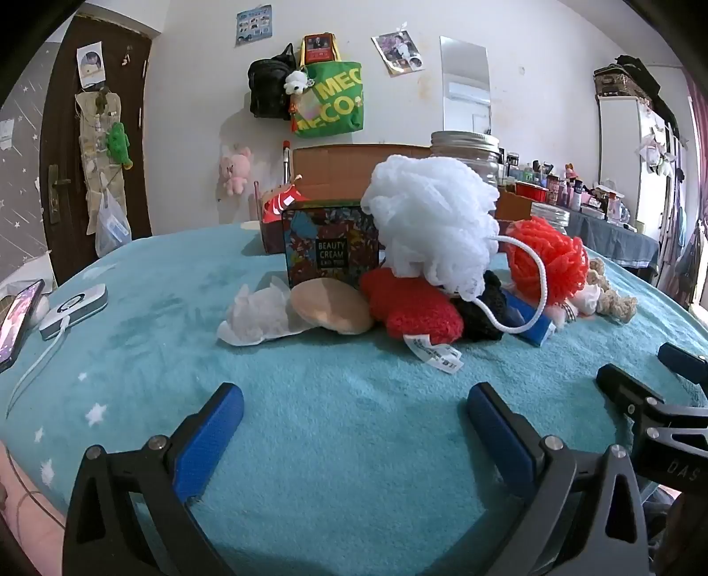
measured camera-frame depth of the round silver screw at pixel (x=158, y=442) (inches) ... 2.4
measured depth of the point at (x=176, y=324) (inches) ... 6.5
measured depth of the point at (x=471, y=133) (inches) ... 5.9
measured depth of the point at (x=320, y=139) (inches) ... 45.9
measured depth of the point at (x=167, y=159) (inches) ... 44.0
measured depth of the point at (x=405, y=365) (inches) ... 5.2
